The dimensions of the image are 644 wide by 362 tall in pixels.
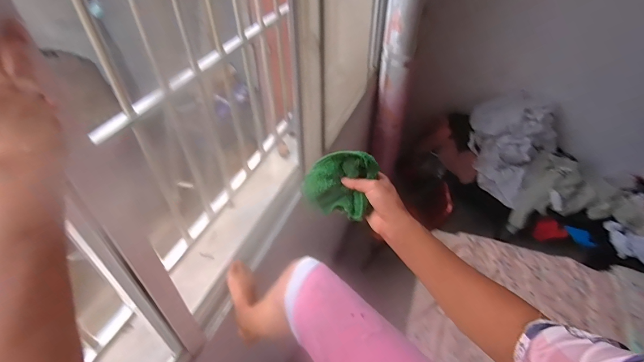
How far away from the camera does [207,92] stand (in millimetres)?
1034

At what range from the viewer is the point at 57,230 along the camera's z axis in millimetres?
252

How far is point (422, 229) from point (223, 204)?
2.843 feet

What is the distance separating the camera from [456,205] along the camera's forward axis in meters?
2.33

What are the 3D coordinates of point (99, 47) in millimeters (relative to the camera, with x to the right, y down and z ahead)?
(-440, -264, 684)

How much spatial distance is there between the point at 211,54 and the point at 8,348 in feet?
3.13

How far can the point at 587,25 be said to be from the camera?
2.597 ft

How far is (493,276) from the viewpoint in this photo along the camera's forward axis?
1718 mm

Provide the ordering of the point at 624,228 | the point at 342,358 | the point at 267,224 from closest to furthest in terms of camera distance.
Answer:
the point at 342,358
the point at 267,224
the point at 624,228

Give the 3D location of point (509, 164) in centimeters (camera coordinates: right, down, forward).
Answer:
(121.2, -10.5, 224.3)

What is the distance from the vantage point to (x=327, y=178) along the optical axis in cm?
53.8

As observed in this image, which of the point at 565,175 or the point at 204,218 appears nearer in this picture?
the point at 204,218

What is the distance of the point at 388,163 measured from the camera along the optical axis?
225.5cm

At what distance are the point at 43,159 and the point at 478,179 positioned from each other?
2.48 meters

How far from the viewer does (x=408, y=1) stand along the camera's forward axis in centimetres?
169.0

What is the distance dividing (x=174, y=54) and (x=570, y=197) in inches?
95.15

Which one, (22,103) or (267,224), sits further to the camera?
(267,224)

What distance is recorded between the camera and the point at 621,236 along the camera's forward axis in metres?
2.18

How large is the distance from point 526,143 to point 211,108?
2.02 meters

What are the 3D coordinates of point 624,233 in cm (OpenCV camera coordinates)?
(190.7, 33.0, 218.3)

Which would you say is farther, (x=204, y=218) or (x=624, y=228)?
(x=624, y=228)

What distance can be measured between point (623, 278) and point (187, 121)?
2.01 metres

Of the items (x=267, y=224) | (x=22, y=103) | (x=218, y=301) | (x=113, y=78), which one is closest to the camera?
(x=22, y=103)
